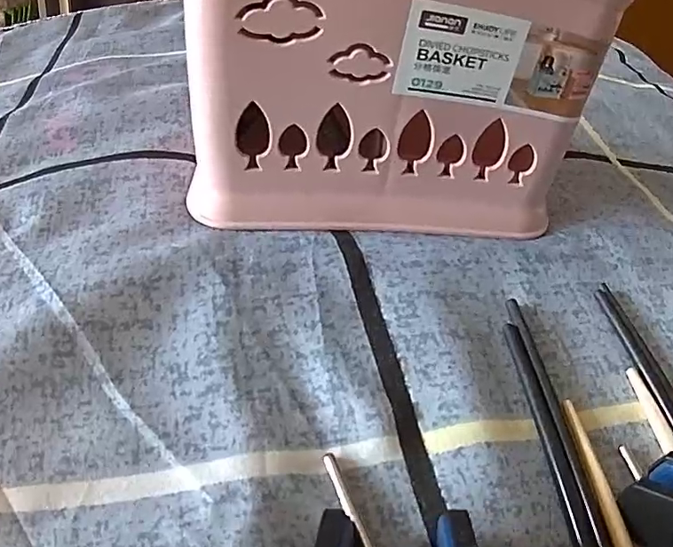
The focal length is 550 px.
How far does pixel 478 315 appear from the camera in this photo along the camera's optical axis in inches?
6.83

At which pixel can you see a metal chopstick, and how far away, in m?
[349, 503], 0.122 m

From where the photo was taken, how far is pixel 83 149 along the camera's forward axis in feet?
0.767

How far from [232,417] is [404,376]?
50 mm

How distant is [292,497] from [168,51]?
31.3 cm

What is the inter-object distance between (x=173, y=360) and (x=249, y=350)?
2.2cm

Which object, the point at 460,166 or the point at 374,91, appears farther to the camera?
the point at 460,166

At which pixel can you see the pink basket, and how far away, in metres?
(310,176), 0.195 metres

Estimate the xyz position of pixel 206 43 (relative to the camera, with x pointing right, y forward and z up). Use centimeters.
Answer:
(-4.1, 15.9, 7.4)

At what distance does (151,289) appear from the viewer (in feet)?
0.554

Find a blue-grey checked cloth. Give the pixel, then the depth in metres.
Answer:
(43, 354), 0.147 metres

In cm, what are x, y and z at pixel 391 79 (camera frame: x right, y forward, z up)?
(1.6, 17.0, 6.4)

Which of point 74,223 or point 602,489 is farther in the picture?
point 74,223

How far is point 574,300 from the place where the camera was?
0.184m

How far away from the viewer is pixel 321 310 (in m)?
0.169

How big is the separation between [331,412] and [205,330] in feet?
0.149

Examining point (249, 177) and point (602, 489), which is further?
point (249, 177)

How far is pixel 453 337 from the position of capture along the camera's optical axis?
163 millimetres

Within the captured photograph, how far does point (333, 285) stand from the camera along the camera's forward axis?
0.177 metres

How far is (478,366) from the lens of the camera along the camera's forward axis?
6.13 inches
